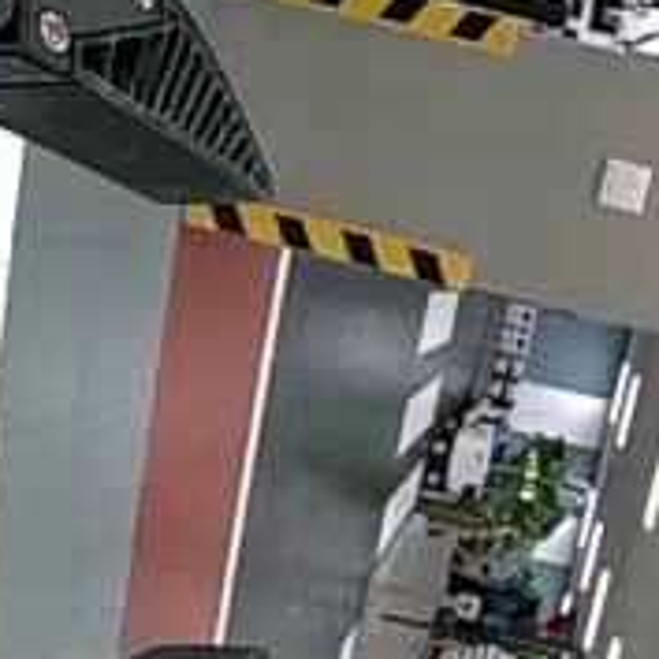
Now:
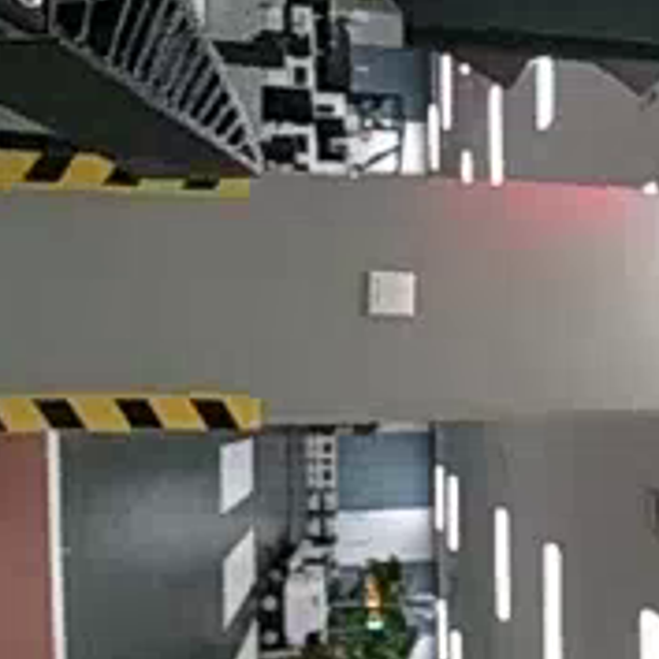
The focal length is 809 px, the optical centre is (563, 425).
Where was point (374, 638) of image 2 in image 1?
[523, 507]
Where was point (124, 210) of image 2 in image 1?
[391, 46]
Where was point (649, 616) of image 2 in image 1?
out of view
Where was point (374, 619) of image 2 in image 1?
[528, 490]
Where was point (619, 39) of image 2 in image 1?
out of view
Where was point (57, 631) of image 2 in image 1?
[255, 424]
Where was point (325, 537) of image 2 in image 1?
[504, 401]
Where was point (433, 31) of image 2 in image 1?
out of view
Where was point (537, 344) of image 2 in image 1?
out of view
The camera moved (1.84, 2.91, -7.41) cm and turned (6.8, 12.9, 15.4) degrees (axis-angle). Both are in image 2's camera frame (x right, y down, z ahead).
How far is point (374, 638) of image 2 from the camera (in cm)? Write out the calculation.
Match in image 1: (523, 507)
Lens distortion: small
Corrected for the turn = (523, 507) rotated by (-6.8, -12.9, -15.4) degrees = (373, 643)
Shift in y = 643 - 638 = 5 px, too small to triangulate
Depth by eye: about 918.2 cm
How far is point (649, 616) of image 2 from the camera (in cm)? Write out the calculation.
Match in image 1: out of view, so can't triangulate
Depth by eye: about 462.4 cm
